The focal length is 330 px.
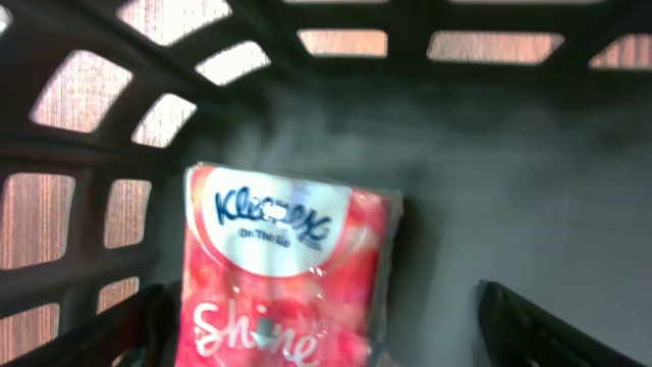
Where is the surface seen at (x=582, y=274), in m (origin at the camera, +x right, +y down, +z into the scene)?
(0.074, 0.026, 0.095)

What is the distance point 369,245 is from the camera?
0.07 m

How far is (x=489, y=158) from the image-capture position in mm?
97

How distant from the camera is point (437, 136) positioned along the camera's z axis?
98mm

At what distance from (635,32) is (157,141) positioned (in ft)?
0.37

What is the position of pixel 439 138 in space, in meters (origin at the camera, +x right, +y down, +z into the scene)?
(0.034, -0.014, 0.098)

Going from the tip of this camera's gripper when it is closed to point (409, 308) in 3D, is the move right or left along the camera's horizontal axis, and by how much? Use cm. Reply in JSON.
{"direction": "right", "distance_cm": 2.7}

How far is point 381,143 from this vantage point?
0.10 meters

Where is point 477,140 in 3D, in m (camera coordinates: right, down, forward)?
(0.044, -0.013, 0.096)

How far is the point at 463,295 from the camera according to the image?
0.10m

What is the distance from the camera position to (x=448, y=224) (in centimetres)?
10.2

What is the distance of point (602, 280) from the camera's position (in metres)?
0.09

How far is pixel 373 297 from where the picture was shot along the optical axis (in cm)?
7.6

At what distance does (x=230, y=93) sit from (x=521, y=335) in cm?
9.7

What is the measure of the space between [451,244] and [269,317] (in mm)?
60

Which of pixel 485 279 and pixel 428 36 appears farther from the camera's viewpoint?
pixel 485 279

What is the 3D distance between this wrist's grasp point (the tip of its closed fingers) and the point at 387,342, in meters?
0.03

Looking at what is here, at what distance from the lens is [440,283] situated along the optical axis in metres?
0.10

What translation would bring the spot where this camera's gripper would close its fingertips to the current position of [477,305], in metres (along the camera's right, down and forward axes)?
(0.047, 0.004, 0.006)

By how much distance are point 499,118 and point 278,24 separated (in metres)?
0.07

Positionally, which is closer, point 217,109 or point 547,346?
point 547,346

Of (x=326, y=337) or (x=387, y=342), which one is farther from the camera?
(x=387, y=342)

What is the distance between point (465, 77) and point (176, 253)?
10.3 cm

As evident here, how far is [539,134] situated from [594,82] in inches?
0.67
